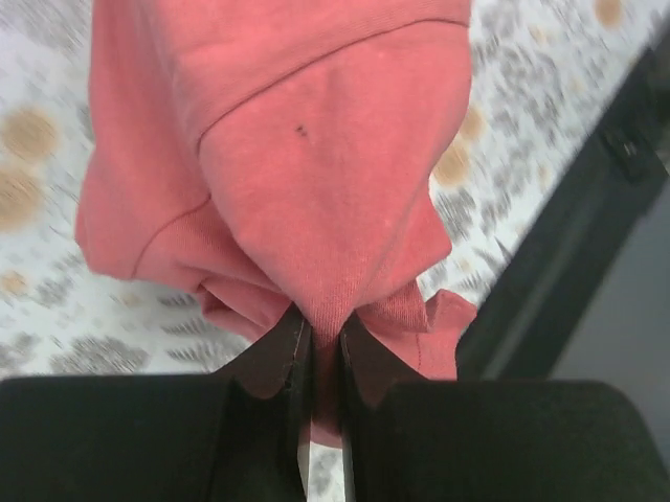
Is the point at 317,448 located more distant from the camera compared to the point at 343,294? yes
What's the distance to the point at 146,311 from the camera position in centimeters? approx. 27.6 cm
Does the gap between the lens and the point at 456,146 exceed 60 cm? no
